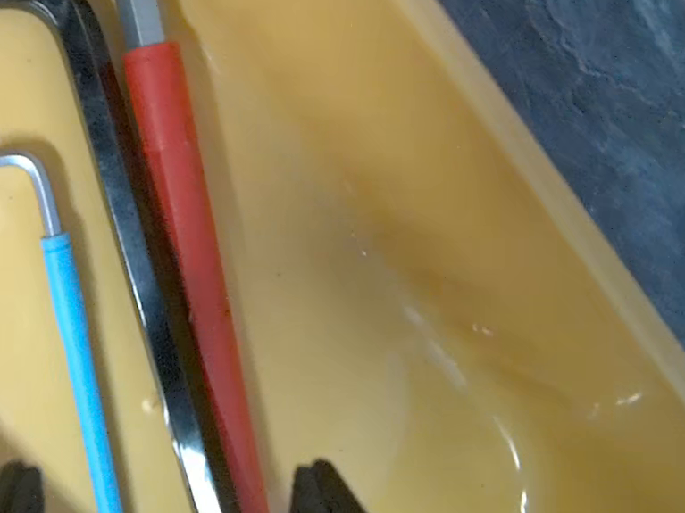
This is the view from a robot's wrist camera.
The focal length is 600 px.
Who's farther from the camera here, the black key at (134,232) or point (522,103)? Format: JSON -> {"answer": "point (522,103)"}
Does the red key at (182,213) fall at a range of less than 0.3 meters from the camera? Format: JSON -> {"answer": true}
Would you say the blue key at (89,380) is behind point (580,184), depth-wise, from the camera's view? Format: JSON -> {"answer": false}
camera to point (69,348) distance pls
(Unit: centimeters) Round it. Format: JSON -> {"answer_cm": 13}
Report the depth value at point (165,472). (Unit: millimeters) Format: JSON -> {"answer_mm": 155}
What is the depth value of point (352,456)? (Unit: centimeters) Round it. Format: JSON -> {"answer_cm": 18}
